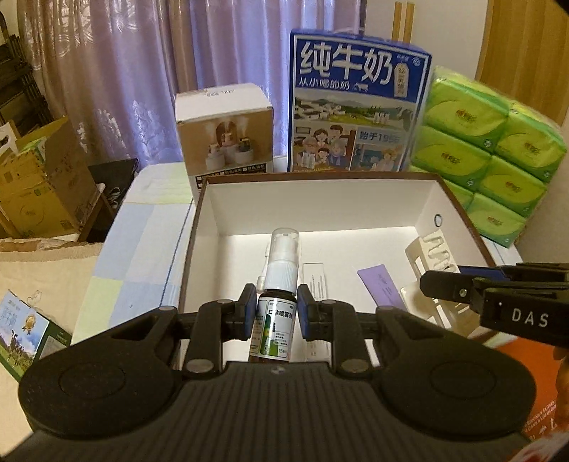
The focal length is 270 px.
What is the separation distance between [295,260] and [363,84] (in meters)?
0.34

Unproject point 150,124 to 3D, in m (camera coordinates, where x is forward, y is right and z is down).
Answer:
(1.267, -0.706, -0.559)

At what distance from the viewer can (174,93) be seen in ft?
3.70

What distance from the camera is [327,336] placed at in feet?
0.33

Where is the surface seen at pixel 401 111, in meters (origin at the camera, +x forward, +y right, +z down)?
(0.381, 0.206, -0.192)

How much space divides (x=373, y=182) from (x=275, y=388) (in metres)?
0.34

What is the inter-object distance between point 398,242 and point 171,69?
4.012ft

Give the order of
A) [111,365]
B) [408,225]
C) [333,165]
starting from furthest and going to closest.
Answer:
[333,165]
[408,225]
[111,365]

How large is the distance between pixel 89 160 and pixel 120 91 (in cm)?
54.7

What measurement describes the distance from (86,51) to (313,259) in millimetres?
1489

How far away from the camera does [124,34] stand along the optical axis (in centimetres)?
86.5

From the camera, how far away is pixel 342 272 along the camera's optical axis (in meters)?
0.37

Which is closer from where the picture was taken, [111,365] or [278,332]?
[111,365]

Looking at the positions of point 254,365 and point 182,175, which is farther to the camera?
point 182,175

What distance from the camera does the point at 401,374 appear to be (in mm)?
53

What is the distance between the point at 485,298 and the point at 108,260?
18.49 inches

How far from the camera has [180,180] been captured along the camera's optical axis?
0.51m

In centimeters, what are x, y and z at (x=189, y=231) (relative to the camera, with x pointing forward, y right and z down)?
(41.9, -14.7, 0.8)

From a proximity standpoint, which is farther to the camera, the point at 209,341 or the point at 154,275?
the point at 154,275

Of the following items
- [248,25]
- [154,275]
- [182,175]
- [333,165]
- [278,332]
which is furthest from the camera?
[248,25]

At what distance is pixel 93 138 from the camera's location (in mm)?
1257

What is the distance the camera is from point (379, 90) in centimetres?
36.0

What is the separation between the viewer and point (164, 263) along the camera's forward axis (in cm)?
37.4
